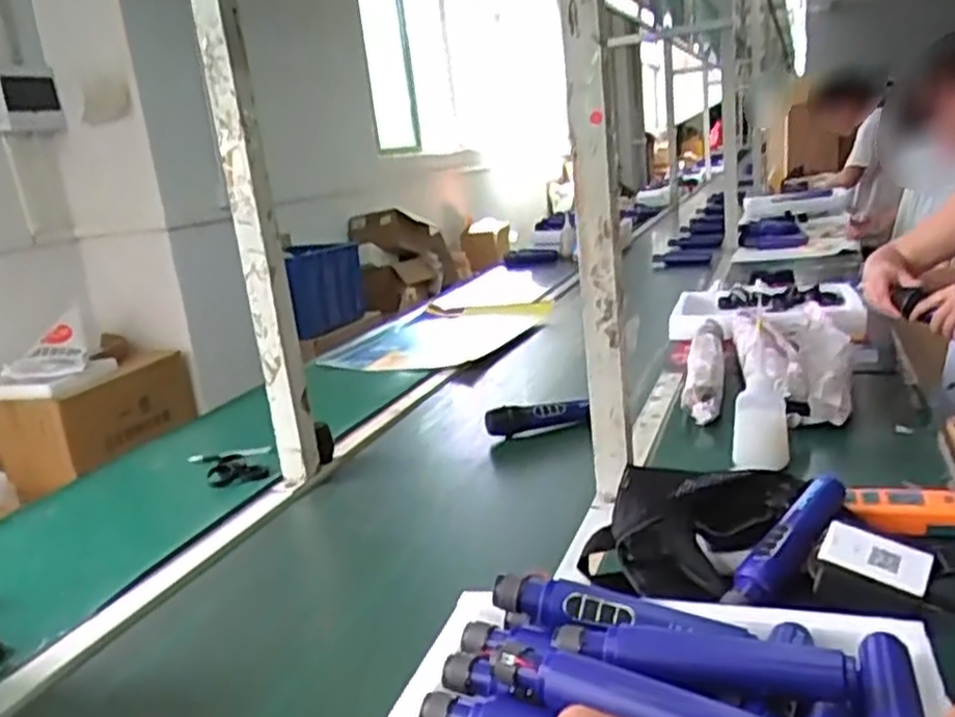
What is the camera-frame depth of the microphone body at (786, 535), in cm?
71.2
